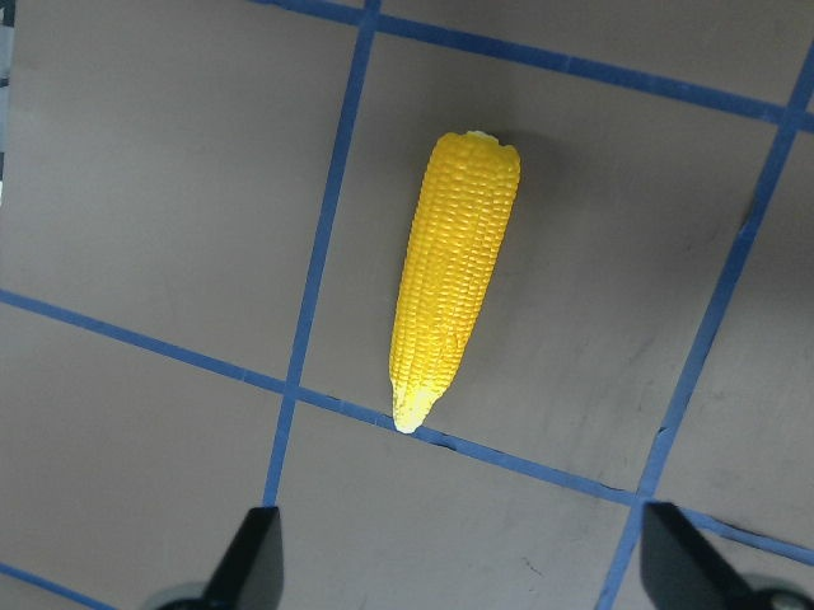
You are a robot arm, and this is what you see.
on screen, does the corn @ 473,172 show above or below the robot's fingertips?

above

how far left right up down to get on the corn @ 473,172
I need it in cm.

right 2.0 cm and up 11.1 cm

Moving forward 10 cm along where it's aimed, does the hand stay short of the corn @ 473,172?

yes

